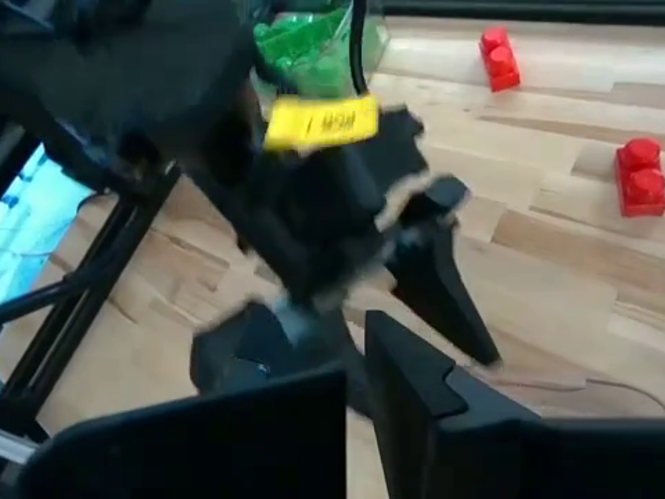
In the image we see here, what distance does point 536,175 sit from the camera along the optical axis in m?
0.454

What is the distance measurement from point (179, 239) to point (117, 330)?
0.154 meters

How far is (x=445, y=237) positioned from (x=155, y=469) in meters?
0.210

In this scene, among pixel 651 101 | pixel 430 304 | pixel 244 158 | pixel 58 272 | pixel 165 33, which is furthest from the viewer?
pixel 58 272

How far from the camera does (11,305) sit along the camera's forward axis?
1.833ft

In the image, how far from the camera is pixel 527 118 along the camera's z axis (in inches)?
18.97

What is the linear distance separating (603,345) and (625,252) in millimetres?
86

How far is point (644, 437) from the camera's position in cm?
3.7

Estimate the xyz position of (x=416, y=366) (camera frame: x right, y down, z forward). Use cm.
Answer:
(1.5, 2.1, 8.1)

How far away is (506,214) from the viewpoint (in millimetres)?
452

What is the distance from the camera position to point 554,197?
1.436 ft

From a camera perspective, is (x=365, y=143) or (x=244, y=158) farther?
(x=244, y=158)

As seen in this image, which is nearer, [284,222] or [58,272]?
[284,222]

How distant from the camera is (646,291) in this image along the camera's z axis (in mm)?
377

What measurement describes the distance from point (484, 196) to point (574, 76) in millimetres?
162

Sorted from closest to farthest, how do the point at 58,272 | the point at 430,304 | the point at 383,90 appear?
the point at 430,304, the point at 383,90, the point at 58,272

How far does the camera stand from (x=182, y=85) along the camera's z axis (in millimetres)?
164

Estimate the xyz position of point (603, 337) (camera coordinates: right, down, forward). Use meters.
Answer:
(0.228, 0.074, 0.377)

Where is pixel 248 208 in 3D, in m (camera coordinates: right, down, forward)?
(-0.042, -0.020, 0.223)

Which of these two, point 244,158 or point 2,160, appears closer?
point 244,158

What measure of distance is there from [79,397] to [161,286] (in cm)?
18.6

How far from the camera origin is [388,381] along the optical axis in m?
0.087

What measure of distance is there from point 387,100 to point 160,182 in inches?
14.16
